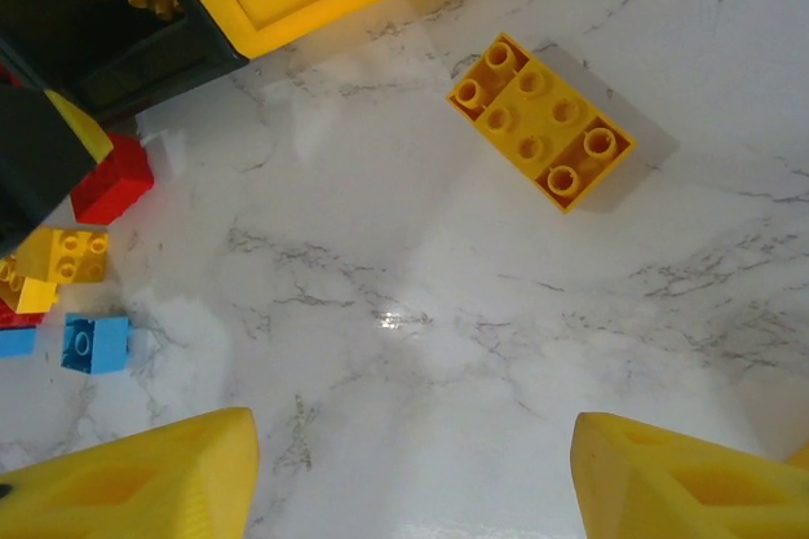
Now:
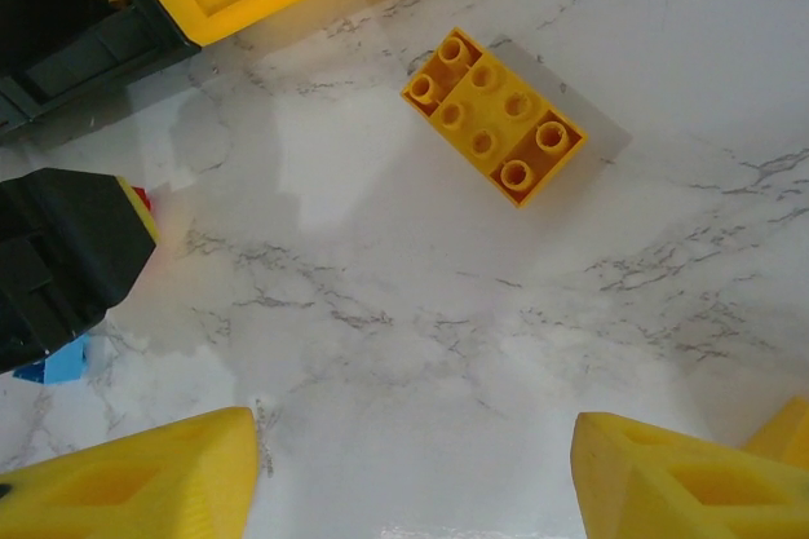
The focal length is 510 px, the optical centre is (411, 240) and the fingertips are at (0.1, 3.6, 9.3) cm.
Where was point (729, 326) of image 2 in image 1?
[778, 335]
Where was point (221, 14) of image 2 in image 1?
[270, 28]
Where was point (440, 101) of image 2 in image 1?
[485, 106]
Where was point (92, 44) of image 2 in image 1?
[142, 57]
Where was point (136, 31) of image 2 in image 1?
[186, 45]
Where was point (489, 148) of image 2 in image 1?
[535, 153]
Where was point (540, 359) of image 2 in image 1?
[582, 364]
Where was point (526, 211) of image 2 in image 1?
[572, 216]
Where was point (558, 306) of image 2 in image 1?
[602, 311]
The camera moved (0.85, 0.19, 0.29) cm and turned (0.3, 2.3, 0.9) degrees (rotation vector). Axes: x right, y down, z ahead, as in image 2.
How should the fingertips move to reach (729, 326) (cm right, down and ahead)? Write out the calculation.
Same point in image 1: (778, 335)
Lens distortion: small
Corrected for the turn = (778, 335) rotated by (-0.3, -2.3, -0.9) degrees = (750, 330)
Parallax in x = 750 - 729 = 21 px
Pixels from centre = 750 - 411 = 339 px
Depth = (focal length * move right - pixels from centre * move ahead) / parallax = (510 * 0.85 - 339 * 0.29) / 21 = (433.5 - 98.31) / 21 = 335.19 / 21 = 16.0 cm
Right of the camera = (x - centre x) * depth / focal length = (729 - 411) * 16.0 / 510 = 10.0 cm
Down from the camera = (y - centre y) * depth / focal length = (326 - 240) * 16.0 / 510 = 2.7 cm
From the fingertips = (right, down, depth) - fingertips = (10.0, 2.7, 16.0) - (0.1, 3.6, 9.3) = (9.9, -0.9, 6.7) cm
Between the fingers? no
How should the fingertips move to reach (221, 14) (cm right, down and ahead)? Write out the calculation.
Same point in image 1: (270, 28)
Lens distortion: small
Corrected for the turn = (270, 28) rotated by (-0.3, -2.3, -0.9) degrees = (245, 31)
Parallax in x = 245 - 221 = 24 px
Pixels from centre = 245 - 411 = -166 px
Depth = (focal length * move right - pixels from centre * move ahead) / parallax = (510 * 0.85 - (-166) * 0.29) / 24 = (433.5 - (-48.14)) / 24 = 481.64 / 24 = 20.1 cm
Right of the camera = (x - centre x) * depth / focal length = (221 - 411) * 20.1 / 510 = -7.5 cm
Down from the camera = (y - centre y) * depth / focal length = (14 - 240) * 20.1 / 510 = -8.9 cm
From the fingertips = (right, down, depth) - fingertips = (-7.5, -8.9, 20.1) - (0.1, 3.6, 9.3) = (-7.6, -12.5, 10.8) cm
Between the fingers? no
